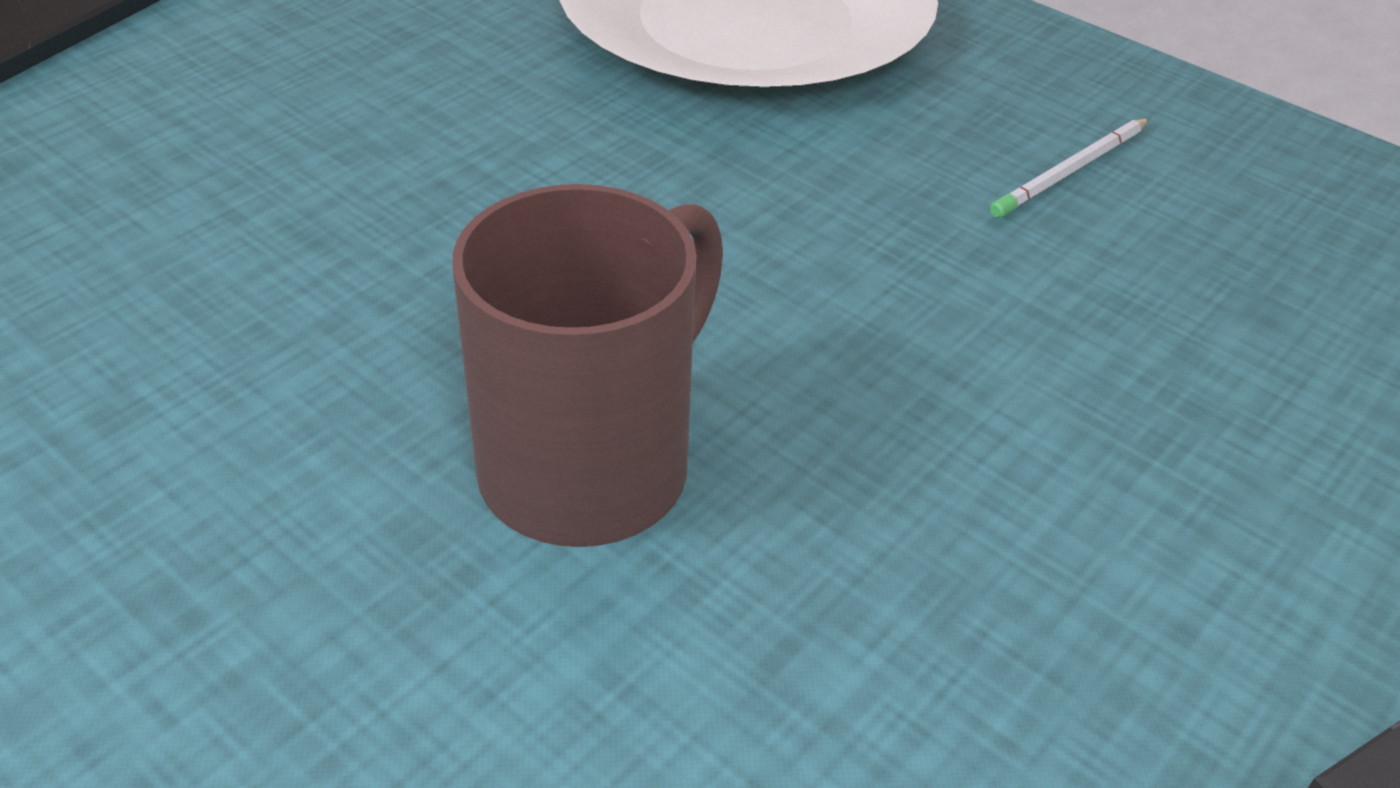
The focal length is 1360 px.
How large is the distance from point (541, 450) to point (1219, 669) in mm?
221

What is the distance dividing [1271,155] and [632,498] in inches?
14.78

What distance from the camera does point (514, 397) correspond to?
0.408 m

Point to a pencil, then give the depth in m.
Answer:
(1065, 168), 0.608 m

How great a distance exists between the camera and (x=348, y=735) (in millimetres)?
395

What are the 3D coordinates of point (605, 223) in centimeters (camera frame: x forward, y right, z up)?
(44.4, -3.1, 5.5)

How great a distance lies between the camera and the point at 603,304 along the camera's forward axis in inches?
18.42

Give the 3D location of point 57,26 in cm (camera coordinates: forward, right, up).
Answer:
(65.6, -30.9, 17.7)

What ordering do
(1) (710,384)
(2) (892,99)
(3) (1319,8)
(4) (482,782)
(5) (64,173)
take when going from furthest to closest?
(3) (1319,8)
(2) (892,99)
(5) (64,173)
(1) (710,384)
(4) (482,782)

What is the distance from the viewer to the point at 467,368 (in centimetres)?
42.3

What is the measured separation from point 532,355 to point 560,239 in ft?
0.225

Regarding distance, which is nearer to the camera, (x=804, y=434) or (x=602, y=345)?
(x=602, y=345)

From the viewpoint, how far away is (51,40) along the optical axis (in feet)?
2.141

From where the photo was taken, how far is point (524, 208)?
17.11 inches

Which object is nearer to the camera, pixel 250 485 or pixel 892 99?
pixel 250 485

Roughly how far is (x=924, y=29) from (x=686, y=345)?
1.043ft

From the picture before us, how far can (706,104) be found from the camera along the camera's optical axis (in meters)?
0.648

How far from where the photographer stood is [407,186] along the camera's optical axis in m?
0.592
